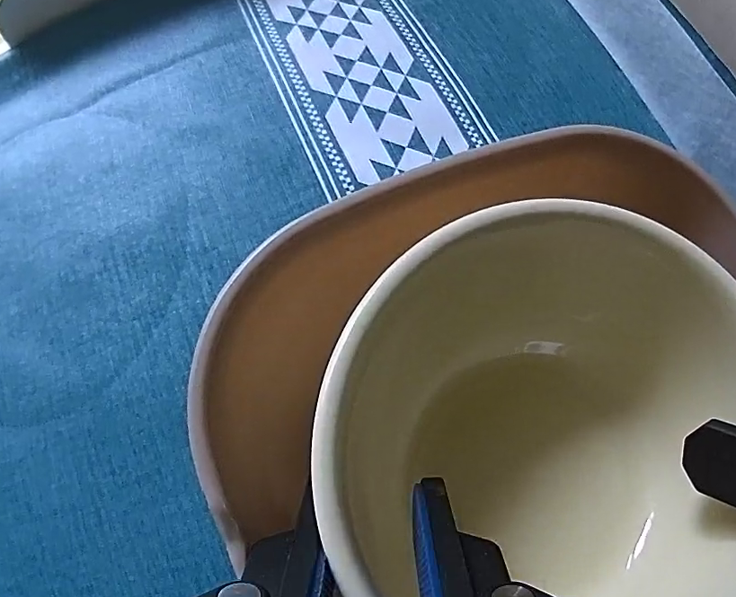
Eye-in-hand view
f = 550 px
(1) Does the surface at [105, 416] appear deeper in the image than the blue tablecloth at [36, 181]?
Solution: No.
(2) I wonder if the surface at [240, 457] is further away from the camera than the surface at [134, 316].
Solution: No.
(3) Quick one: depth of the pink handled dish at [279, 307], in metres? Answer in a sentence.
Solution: The camera is separated from the pink handled dish at [279, 307] by 0.117 meters.
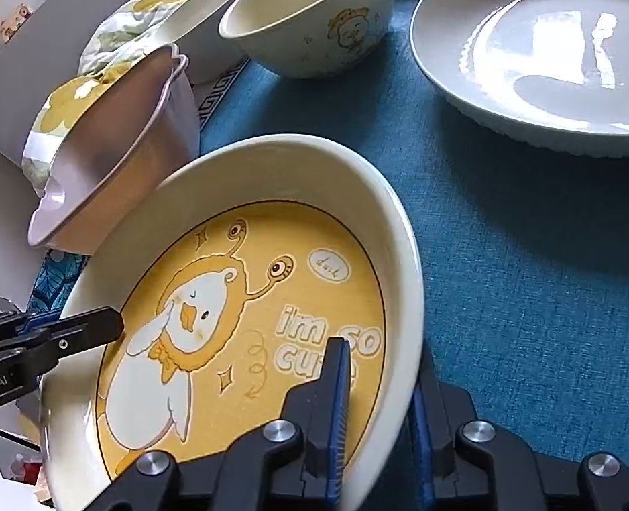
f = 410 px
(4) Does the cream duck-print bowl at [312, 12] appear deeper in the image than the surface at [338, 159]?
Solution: Yes.
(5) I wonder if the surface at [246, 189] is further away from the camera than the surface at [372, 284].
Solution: Yes.
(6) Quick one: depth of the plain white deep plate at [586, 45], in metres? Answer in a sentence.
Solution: The camera is separated from the plain white deep plate at [586, 45] by 0.149 meters.
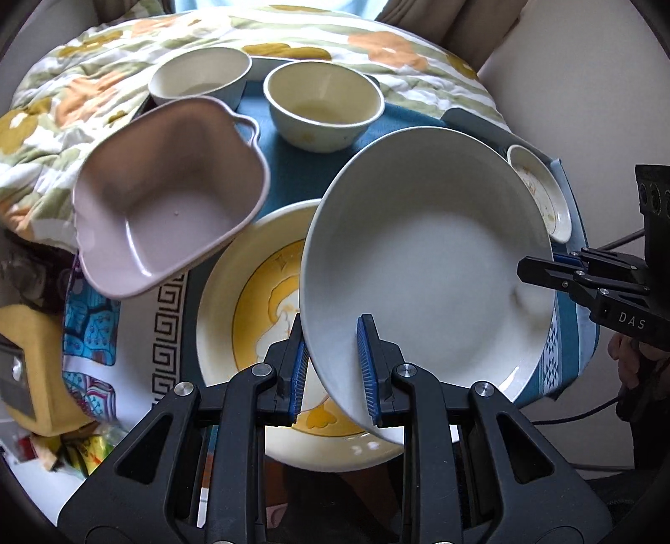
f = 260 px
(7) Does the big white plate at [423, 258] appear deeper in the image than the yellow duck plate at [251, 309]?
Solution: No.
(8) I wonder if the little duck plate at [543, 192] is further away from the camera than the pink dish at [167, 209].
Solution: Yes.
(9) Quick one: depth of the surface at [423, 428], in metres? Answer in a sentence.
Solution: The camera is separated from the surface at [423, 428] by 0.055 meters.
